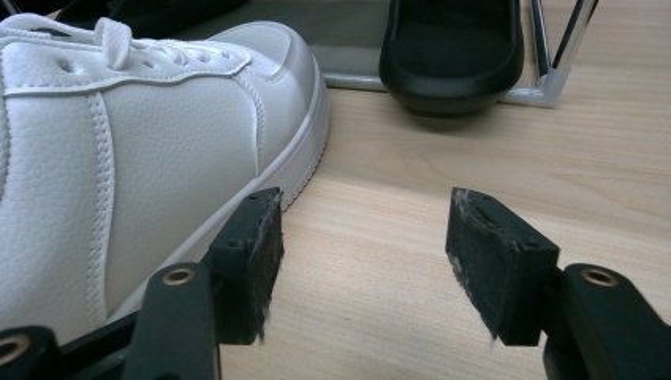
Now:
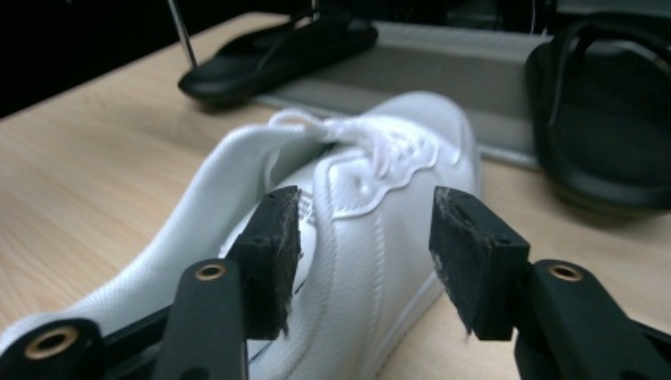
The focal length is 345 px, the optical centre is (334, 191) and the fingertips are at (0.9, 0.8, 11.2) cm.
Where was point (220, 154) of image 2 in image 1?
out of view
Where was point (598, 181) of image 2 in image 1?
[432, 81]
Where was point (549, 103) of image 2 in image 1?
[392, 22]
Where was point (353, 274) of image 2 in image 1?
[46, 160]
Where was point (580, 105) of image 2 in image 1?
[423, 22]
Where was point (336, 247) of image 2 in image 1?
[10, 128]
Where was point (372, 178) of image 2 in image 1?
[103, 67]
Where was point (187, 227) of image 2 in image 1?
out of view
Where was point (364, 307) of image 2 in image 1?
[82, 204]
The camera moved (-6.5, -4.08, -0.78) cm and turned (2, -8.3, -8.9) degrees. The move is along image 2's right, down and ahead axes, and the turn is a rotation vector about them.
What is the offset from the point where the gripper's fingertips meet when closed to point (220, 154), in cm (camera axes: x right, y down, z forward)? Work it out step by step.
Same point in image 1: out of view, so can't triangulate
Estimated depth ≈ 12.9 cm
Right of the camera = (x - centre x) * depth / focal length = (220 - 334) * 12.9 / 345 = -4.3 cm
Down from the camera = (y - centre y) * depth / focal length = (154 - 191) * 12.9 / 345 = -1.4 cm
Offset = (right, down, depth) - fingertips = (-4.3, -1.4, 12.9) - (0.9, 0.8, 11.2) = (-5.2, -2.2, 1.7) cm
Between the fingers? no
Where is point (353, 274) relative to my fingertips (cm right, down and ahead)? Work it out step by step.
Same point in image 1: (46, 160)
Lens distortion: small
Without the rotation = (46, 160) rotated by (-2, 8.3, 8.9) degrees = (129, 138)
Disparity in x = 129 - 353 = -224 px
Pixels from centre = 129 - 334 = -205 px
Depth = (focal length * move right - pixels from centre * move ahead) / disparity = (345 * (-6.5) - (-205) * (-0.78)) / (-224) = (-2242.5 - 159.9) / (-224) = -2402.4 / (-224) = 10.7 cm
Right of the camera = (x - centre x) * depth / focal length = (353 - 334) * 10.7 / 345 = 0.6 cm
Down from the camera = (y - centre y) * depth / focal length = (274 - 191) * 10.7 / 345 = 2.6 cm
Offset = (right, down, depth) - fingertips = (0.6, 2.6, 10.7) - (0.9, 0.8, 11.2) = (-0.3, 1.8, -0.5) cm
Between the fingers? maybe
